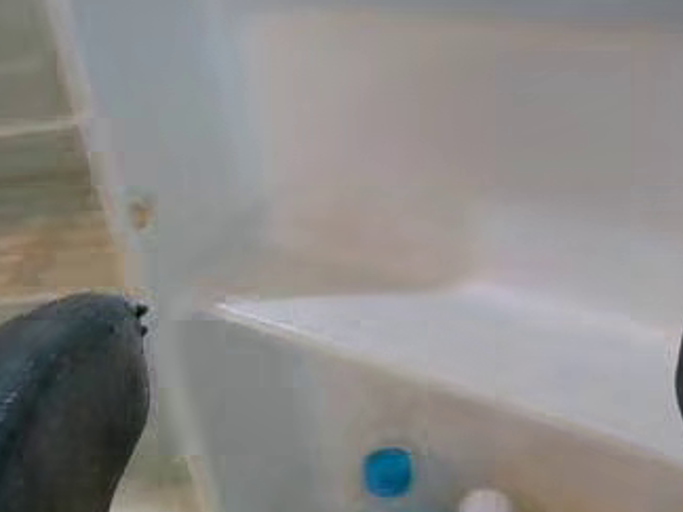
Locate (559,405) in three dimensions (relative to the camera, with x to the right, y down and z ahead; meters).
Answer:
(0.094, 0.064, 0.367)

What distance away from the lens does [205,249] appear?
0.494 m

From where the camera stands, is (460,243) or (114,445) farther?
(460,243)

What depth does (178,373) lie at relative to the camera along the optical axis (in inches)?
20.05

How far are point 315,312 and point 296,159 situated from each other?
87 mm

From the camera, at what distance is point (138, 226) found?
18.16 inches

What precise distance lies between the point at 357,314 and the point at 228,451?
0.165m

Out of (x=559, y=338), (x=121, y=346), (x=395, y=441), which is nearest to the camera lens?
(x=121, y=346)

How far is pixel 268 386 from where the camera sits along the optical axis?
542 mm

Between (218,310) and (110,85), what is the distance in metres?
0.129

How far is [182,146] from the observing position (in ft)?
1.526

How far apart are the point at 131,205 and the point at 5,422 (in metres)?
0.398

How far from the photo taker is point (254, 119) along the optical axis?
18.74 inches

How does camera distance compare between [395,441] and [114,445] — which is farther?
[395,441]

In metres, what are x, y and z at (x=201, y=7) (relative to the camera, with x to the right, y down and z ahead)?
(-0.071, -0.126, 0.444)

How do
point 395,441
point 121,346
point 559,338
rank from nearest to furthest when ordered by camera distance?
point 121,346
point 559,338
point 395,441

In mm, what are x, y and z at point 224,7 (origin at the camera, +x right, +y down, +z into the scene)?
(-59, -126, 443)

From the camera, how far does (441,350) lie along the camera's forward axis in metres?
0.409

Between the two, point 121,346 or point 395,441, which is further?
point 395,441

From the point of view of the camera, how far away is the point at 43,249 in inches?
32.47

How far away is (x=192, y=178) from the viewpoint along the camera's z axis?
0.475 m

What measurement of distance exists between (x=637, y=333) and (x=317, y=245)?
187 millimetres

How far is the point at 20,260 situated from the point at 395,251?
1.583ft
